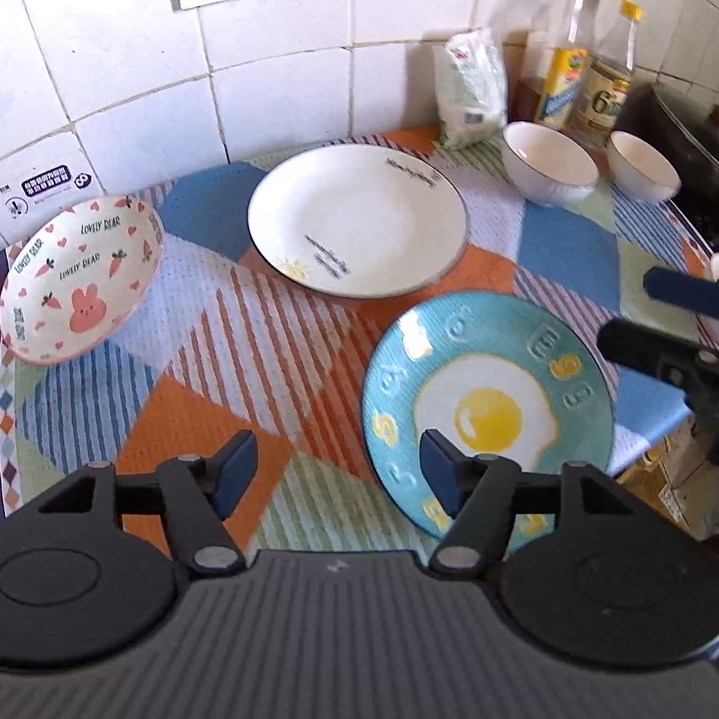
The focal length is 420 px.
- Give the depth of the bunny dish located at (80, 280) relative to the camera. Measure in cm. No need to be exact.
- 36 centimetres
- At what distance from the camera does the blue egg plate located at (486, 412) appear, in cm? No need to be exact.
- 30 centimetres
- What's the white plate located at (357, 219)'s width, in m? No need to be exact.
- 0.20 metres
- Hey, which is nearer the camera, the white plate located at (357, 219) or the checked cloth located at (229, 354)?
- the checked cloth
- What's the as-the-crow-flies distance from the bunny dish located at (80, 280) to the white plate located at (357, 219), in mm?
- 285 millimetres
